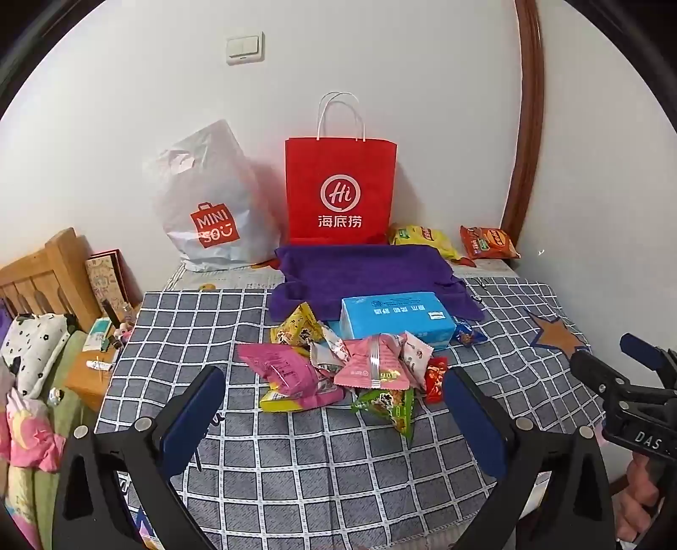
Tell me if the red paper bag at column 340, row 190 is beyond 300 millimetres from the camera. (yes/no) yes
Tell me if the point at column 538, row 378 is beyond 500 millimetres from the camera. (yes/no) no
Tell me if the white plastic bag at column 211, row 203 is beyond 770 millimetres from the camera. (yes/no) no
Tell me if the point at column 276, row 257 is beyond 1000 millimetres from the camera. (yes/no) no
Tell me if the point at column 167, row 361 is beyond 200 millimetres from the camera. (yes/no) yes
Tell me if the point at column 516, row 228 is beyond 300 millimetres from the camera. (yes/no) yes
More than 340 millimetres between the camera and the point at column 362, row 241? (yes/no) yes
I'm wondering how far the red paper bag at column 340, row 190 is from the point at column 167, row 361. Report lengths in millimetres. Around 458 millimetres.
